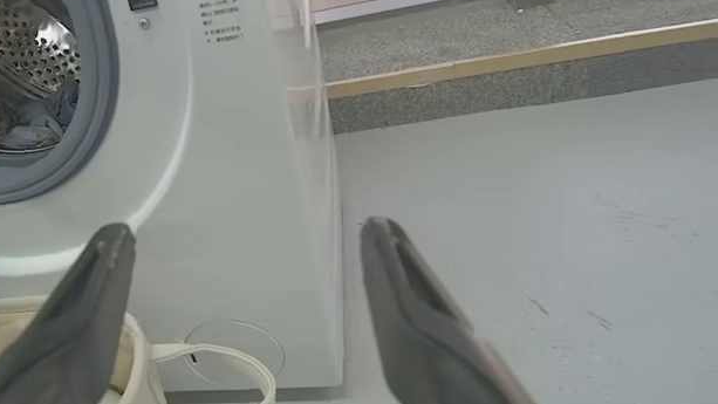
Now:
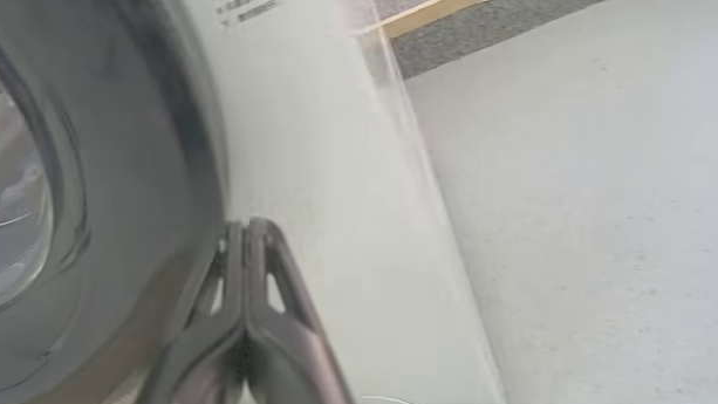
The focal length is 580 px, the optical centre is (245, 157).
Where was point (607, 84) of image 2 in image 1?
[483, 169]
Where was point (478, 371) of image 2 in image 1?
[320, 317]
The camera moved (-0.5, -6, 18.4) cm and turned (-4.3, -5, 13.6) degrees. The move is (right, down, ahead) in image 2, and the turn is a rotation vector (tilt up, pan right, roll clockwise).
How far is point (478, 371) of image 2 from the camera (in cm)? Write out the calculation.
Match in image 1: (320, 317)
Lens distortion: small
With the camera's turn undone = (320, 317) rotated by (4.3, 5, -13.6) degrees = (401, 246)
Shift in y = 246 - 371 = -125 px
Pixels from centre = 246 - 157 = 89 px
Depth = (focal length * move down - pixels from centre * move ahead) / shift = (580 * (-6) - 89 * 18.4) / (-125) = (-3480 - 1637.6) / (-125) = -5117.6 / (-125) = 40.9 cm
